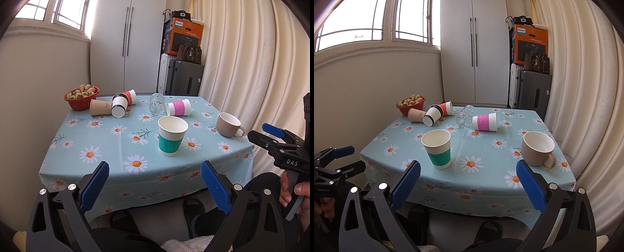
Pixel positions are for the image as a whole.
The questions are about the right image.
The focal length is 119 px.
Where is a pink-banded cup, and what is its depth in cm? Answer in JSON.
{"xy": [485, 122], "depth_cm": 43.7}
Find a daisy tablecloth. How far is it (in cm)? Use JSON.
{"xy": [488, 170], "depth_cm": 30.6}
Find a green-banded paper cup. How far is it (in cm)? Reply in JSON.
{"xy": [438, 148], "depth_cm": 26.5}
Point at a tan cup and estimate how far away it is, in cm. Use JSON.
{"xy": [415, 115], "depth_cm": 52.7}
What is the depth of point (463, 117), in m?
0.479
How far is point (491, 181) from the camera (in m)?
0.274
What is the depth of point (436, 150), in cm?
26.8
